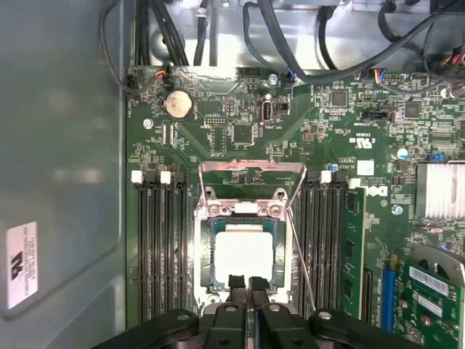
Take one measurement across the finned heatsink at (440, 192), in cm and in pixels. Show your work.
Real size ≈ 4.2 cm
Edge pixels: (440, 163), (440, 218)
Size in the image = 218 - 163 = 55 px
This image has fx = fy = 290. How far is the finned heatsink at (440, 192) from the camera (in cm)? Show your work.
Depth = focal length · real size / size in the image = 290 · 4.2 / 55 = 22.1 cm
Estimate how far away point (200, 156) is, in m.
0.223
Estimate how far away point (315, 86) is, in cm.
22.3
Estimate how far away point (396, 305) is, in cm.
21.4
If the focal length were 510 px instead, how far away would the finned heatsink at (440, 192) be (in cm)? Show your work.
Depth = focal length · real size / size in the image = 510 · 4.2 / 55 = 38.9 cm
